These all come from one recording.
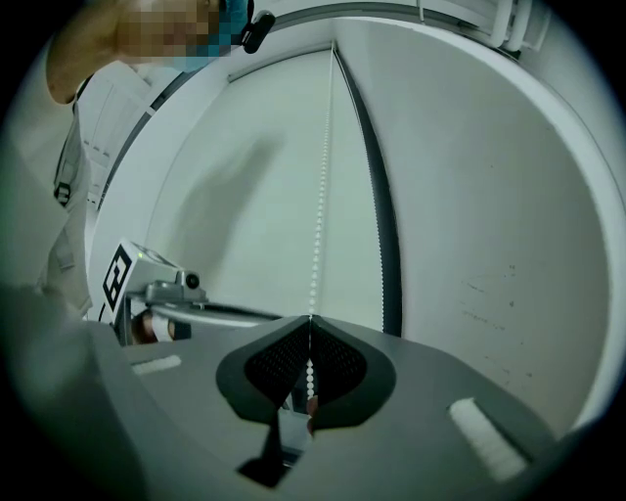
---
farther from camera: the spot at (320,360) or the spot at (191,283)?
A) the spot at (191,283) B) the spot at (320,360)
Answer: A)
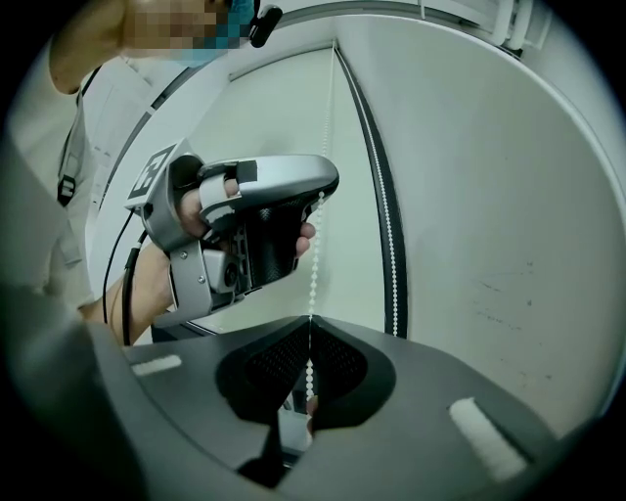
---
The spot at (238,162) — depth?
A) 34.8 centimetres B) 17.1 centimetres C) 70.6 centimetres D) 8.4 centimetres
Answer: D)
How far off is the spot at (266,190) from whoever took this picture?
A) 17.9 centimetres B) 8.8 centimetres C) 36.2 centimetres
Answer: B)
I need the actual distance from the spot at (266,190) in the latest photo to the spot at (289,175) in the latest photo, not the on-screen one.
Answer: 1.8 centimetres
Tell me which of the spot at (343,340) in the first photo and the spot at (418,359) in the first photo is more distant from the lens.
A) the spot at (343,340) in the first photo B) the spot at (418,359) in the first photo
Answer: A)
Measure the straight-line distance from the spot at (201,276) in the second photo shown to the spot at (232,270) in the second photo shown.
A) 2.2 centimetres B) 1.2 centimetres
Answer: A)
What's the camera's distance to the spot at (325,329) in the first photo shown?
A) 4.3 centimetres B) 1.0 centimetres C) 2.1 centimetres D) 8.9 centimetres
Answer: D)
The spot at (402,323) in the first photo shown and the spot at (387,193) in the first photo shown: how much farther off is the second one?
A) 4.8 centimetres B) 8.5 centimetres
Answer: A)
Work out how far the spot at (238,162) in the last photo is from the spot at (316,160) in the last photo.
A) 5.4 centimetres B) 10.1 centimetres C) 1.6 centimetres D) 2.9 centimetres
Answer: A)
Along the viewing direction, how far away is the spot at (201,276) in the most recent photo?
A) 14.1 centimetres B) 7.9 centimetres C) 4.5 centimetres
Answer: B)
